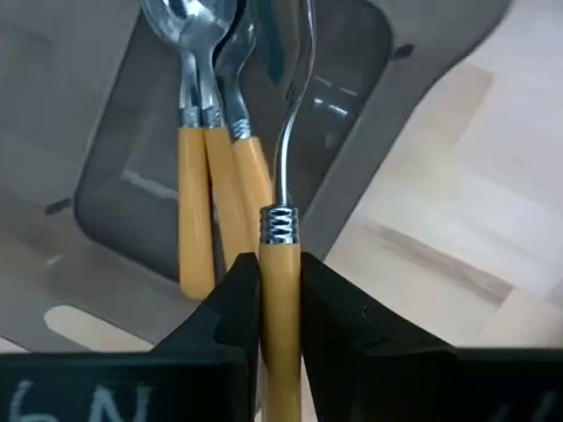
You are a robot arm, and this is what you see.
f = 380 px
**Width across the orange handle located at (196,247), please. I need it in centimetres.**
My estimate is 1.7 centimetres.

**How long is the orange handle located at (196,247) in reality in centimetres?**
I'd guess 9.4 centimetres.

